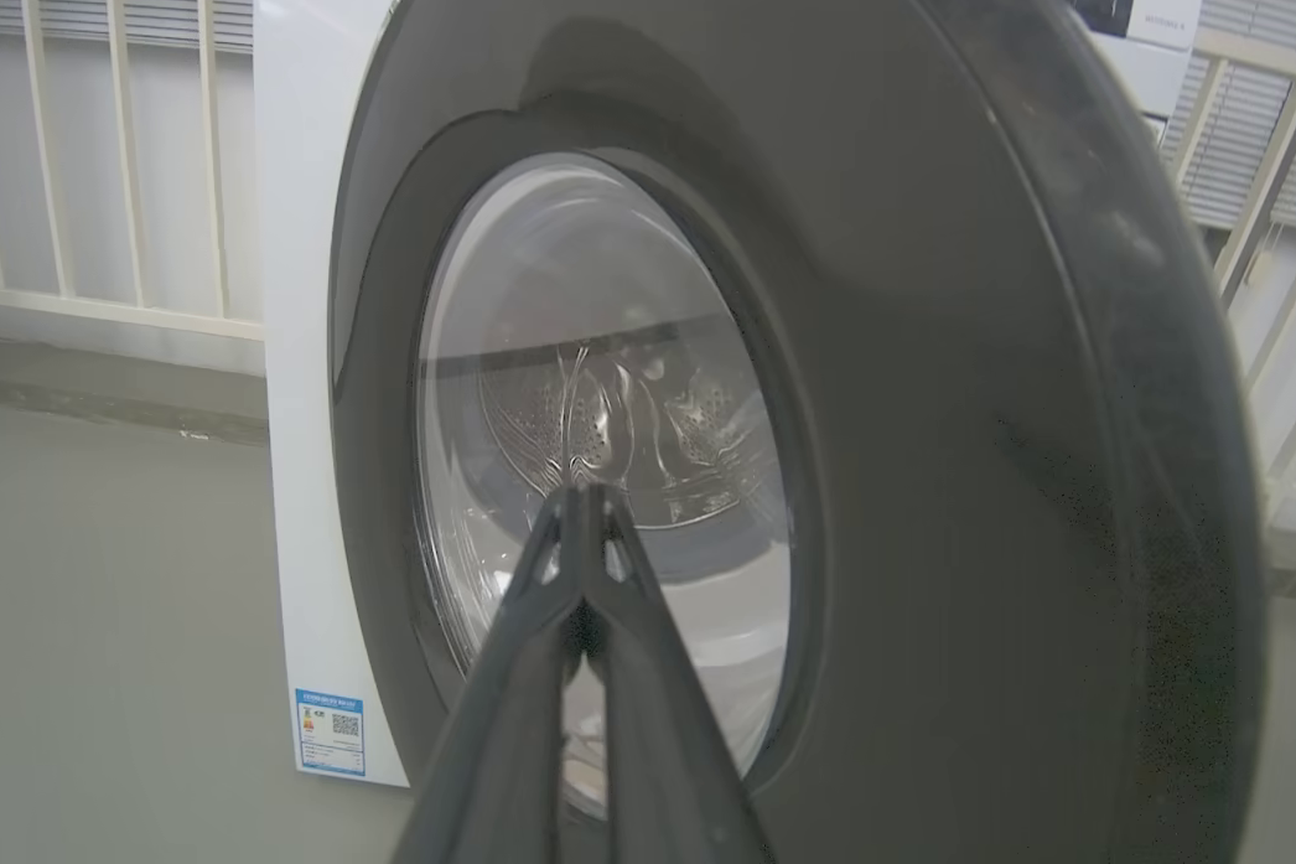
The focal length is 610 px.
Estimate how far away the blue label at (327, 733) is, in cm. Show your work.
True size ~ 7.0 cm
Endpoints: (295, 733), (366, 733)
Size in the image = 366 - 295 = 71 px
Depth = focal length * true size / size in the image = 610 * 7.0 / 71 = 60.1 cm
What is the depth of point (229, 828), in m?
0.549
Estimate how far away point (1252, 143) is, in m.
1.121
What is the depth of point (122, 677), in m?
0.681
